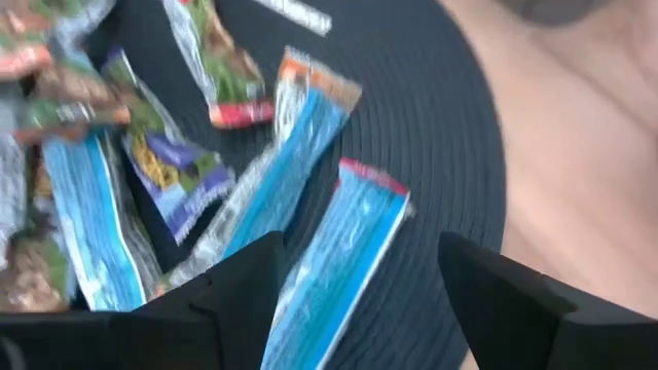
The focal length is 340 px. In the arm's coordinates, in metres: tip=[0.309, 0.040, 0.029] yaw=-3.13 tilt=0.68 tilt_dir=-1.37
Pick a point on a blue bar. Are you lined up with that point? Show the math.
Blue bar: at (335, 256)
Going straight down, the gripper lands at: (366, 254)
Gap right in the image: about -0.013 m
Gap up in the image: about -0.001 m
Image right, in the arm's axes = (cos(yaw), sin(yaw)) = (cos(-3.13), sin(-3.13)) = (-1.000, -0.012)
Image up, in the arm's axes = (-sin(yaw), cos(yaw)) = (0.012, -1.000)
Move = gap right * image right + gap up * image up = -0.013 * (-1.000, -0.012) + (-0.001) * (0.012, -1.000) = (0.013, 0.001) m
New position = tip + move = (0.309, 0.040) + (0.013, 0.001) = (0.322, 0.041) m
Length of the move = sqrt(0.013^2 + 0.001^2) = 0.013 m
Lined up (within 0.02 m)? 0.013 < 0.02, so yes
